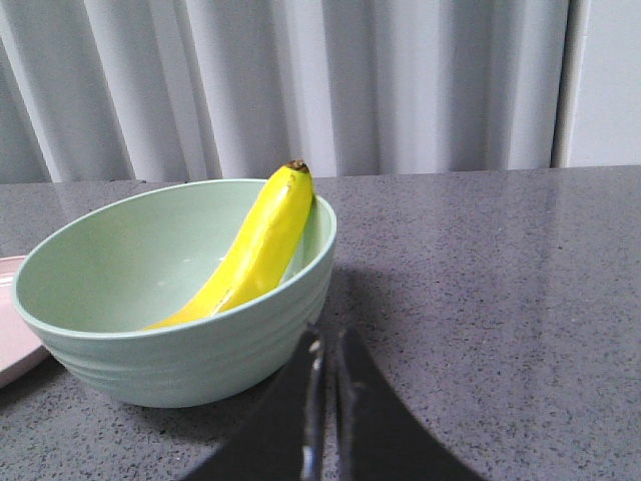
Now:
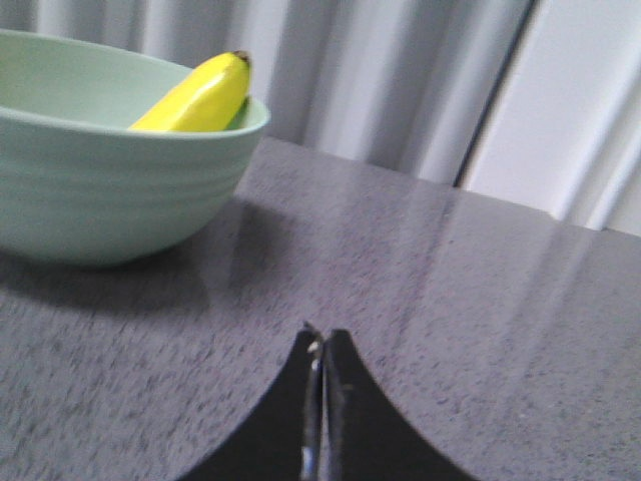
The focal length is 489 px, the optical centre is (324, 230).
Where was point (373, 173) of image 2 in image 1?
[459, 183]
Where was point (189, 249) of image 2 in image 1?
hidden
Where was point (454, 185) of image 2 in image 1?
[550, 167]
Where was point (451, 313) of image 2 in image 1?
[575, 346]
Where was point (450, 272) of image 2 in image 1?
[565, 289]
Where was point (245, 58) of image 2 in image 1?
[302, 166]
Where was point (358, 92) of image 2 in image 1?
[420, 107]
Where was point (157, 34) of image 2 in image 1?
[224, 118]
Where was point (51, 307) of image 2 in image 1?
[208, 448]
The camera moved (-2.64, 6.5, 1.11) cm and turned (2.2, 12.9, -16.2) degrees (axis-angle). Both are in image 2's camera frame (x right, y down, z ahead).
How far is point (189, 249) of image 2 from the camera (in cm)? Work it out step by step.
In image 1: hidden, so can't triangulate
Depth by eye ≈ 32.6 cm
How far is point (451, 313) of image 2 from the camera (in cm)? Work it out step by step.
In image 1: (575, 346)
Lens distortion: small
With the camera's turn undone = (575, 346) rotated by (-2.2, -12.9, 16.2) degrees = (411, 403)
Parallax in y = 403 - 313 = 90 px
Pixels from centre = 403 - 230 = 173 px
Depth = (focal length * move down - pixels from centre * move ahead) / parallax = (489 * 6.5 - 173 * 1.11) / 90 = (3178.5 - 192.03) / 90 = 2986.47 / 90 = 33.2 cm
